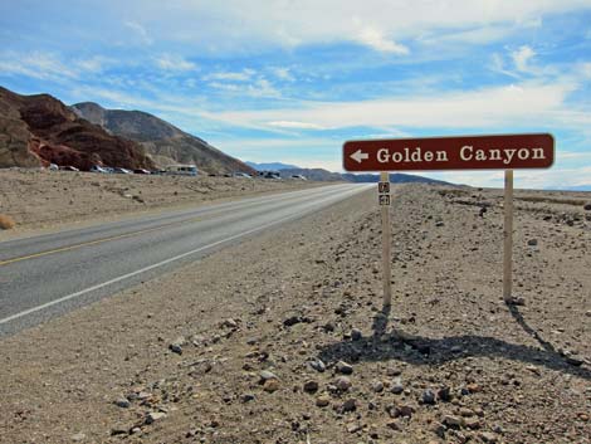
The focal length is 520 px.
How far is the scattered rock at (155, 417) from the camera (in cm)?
377.3
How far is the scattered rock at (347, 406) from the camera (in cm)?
343.2
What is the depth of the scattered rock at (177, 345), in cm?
563.3
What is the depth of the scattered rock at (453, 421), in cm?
314.3
